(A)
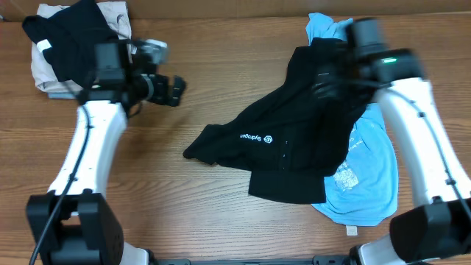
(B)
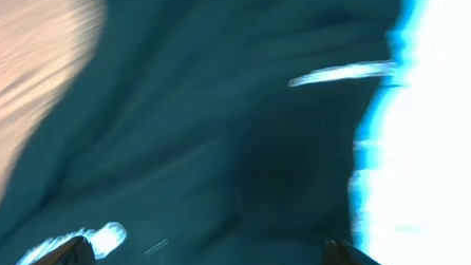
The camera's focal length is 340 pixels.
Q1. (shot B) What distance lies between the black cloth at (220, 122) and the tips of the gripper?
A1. Looks like 0.201 metres.

